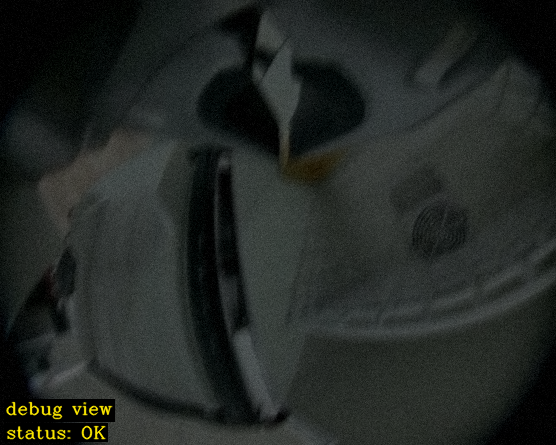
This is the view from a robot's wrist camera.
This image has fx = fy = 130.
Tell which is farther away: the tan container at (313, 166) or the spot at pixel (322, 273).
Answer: the tan container at (313, 166)
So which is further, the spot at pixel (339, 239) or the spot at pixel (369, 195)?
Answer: the spot at pixel (339, 239)
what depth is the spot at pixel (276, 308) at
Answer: ~5.7 inches
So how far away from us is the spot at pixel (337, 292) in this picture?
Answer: ~7.7 inches
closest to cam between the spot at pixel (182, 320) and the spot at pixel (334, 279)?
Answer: the spot at pixel (182, 320)
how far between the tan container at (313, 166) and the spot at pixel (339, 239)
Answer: ~6.8 inches
